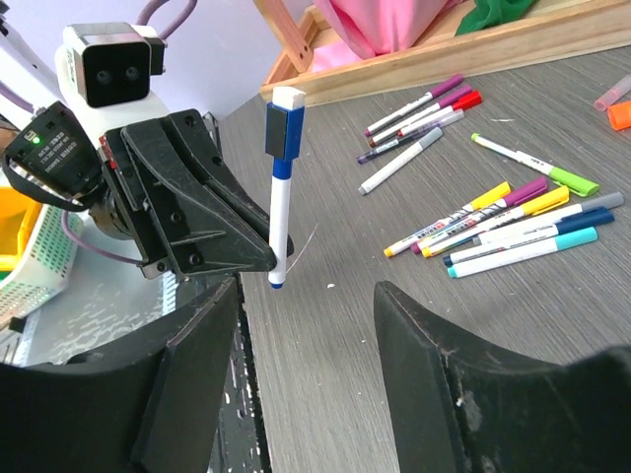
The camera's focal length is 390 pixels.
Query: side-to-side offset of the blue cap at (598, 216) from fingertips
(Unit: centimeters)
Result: Right by 24.4 cm
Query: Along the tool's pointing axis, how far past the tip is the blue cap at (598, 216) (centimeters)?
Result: Approx. 14.0 cm
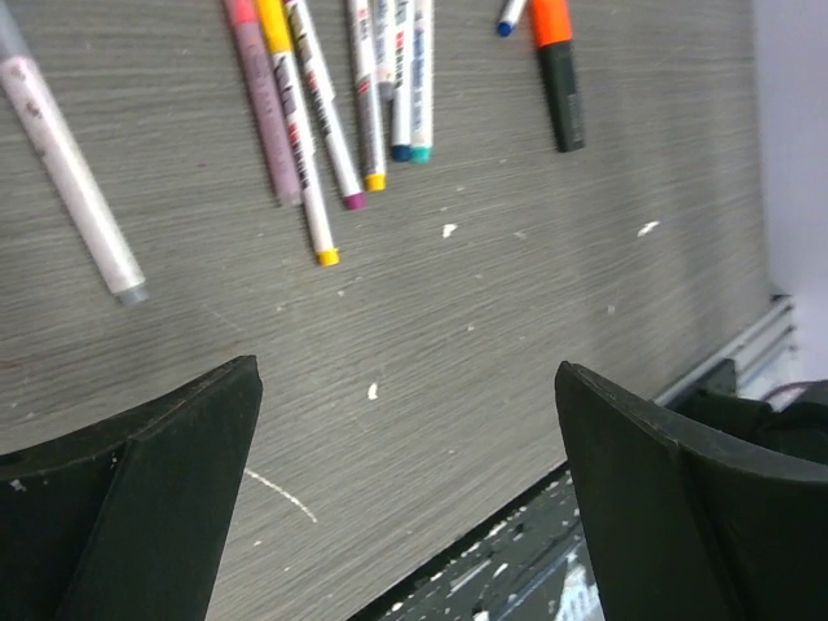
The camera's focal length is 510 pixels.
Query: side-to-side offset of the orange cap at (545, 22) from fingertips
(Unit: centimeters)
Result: Right by 8.9 cm
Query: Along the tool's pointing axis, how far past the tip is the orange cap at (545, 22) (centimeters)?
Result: Approx. 28.4 cm
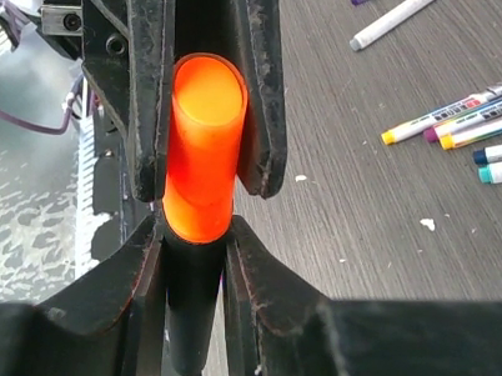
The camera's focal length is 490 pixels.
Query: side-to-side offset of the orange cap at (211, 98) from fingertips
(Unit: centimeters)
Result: Right by 0.4 cm
